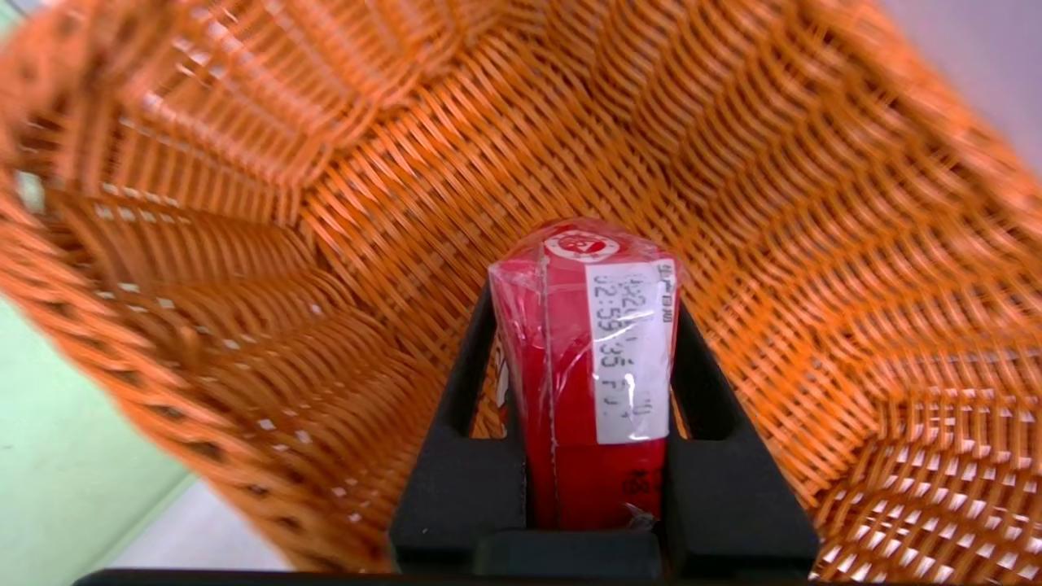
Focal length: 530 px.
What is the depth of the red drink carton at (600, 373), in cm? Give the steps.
Physical span ≈ 2.2 cm
Endpoints: (513, 387), (672, 362)
Span in the image = sqrt((672 - 513)^2 + (387 - 362)^2) = 161 px
Distance from the camera = focal length * physical span / span in the image = 530 * 2.2 / 161 = 7.2 cm
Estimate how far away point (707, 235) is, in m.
0.22
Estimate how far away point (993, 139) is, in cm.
13.9
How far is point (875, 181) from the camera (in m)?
0.16
